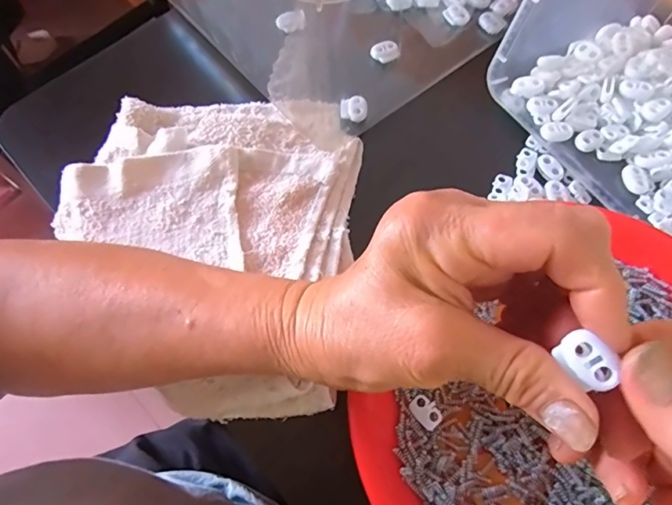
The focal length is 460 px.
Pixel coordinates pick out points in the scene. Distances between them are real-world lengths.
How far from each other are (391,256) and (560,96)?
0.830ft

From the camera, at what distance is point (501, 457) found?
24.8cm

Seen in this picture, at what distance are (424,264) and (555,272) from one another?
0.042 metres

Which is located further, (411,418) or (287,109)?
(287,109)

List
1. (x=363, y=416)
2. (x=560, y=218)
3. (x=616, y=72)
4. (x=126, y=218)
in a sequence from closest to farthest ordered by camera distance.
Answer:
(x=560, y=218)
(x=363, y=416)
(x=126, y=218)
(x=616, y=72)

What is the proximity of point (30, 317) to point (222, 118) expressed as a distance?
0.181 m

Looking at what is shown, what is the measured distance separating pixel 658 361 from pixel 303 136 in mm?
257

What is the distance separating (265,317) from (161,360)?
0.057 metres

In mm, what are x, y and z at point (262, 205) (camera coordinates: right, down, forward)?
(-49, -31, 306)

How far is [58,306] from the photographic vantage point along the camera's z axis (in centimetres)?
22.5

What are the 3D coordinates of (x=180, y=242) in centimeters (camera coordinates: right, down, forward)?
(-10.0, -0.6, 29.5)

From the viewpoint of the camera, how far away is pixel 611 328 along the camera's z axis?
15.0 centimetres

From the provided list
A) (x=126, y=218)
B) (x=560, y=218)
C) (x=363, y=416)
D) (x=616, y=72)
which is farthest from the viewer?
(x=616, y=72)

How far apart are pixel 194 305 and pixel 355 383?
83mm

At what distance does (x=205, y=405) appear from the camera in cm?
26.0

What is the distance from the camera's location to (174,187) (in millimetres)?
306

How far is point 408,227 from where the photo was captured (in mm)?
158

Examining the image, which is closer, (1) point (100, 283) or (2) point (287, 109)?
(1) point (100, 283)

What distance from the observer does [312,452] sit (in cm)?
55.2

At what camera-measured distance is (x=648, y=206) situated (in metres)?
0.302

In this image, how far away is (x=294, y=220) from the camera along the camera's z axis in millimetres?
303

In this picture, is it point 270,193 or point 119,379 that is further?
point 270,193

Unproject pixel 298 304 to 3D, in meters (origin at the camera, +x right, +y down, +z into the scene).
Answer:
(-0.017, 0.023, 0.202)
